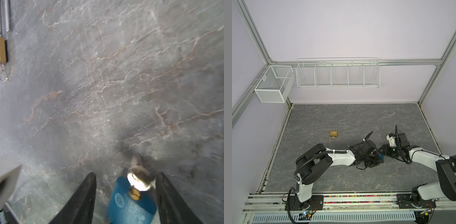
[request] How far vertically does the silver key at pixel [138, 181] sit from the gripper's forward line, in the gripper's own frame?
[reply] Down 0.7 centimetres
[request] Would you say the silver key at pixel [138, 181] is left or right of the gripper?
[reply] Right
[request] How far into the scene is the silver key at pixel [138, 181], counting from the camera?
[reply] Roughly 10.1 centimetres
